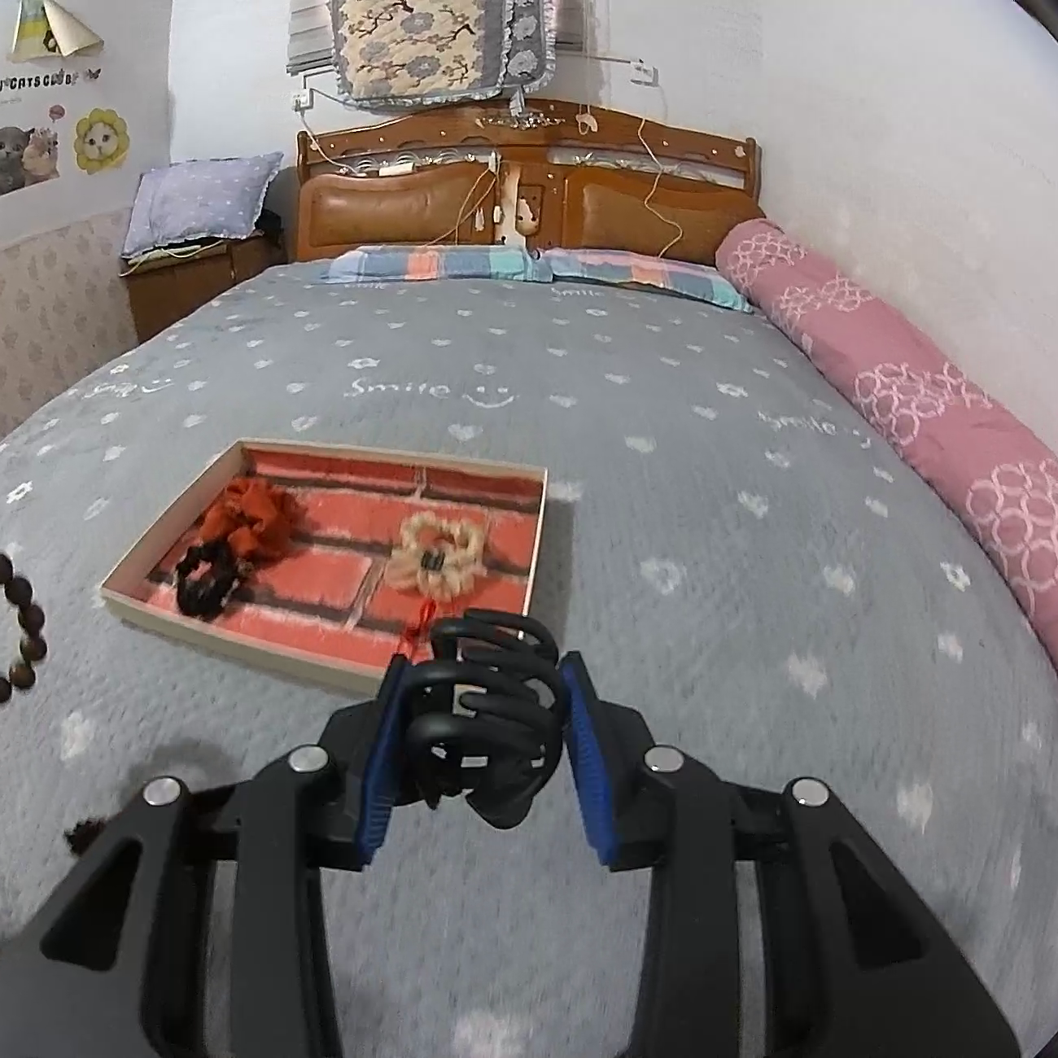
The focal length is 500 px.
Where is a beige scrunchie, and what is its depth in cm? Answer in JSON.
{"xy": [443, 567], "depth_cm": 37.2}
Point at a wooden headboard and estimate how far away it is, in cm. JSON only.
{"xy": [561, 174], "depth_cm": 145.0}
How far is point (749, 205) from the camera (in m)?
1.37
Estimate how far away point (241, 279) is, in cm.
154.5
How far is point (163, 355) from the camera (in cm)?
85.9
